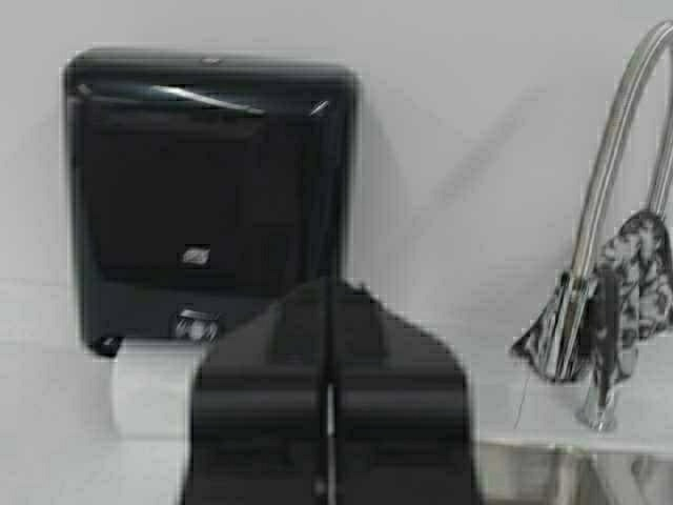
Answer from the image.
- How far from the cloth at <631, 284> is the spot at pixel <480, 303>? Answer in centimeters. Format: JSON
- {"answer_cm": 23.3}
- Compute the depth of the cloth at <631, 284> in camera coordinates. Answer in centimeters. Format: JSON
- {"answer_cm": 75.3}
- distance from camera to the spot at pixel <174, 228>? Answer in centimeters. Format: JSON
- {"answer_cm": 72.8}
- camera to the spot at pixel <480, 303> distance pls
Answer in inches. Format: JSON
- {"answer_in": 37.3}
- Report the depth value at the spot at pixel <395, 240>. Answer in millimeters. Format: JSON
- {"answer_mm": 916}
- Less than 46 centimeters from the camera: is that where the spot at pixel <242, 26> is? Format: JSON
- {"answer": false}
